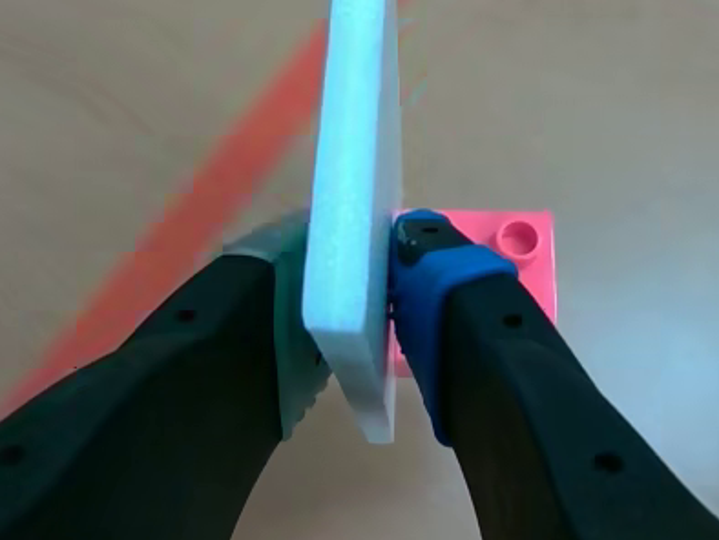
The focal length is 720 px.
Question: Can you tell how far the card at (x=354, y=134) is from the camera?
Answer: Maybe 73mm.

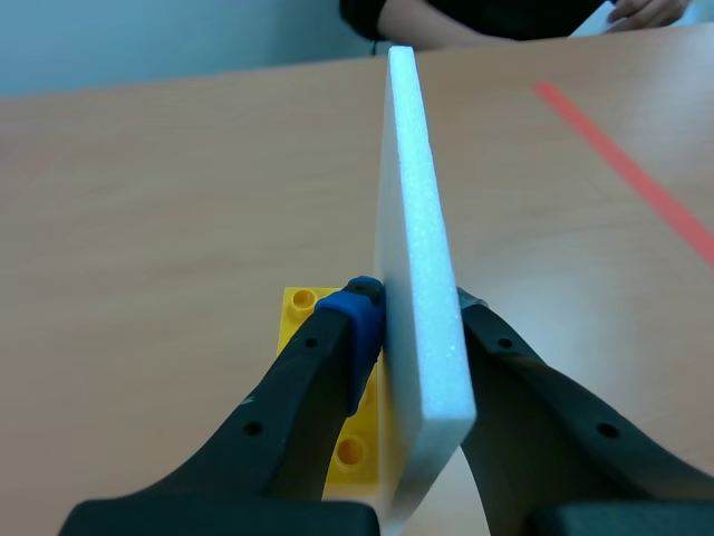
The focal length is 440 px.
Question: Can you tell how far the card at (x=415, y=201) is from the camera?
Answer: Maybe 95mm.

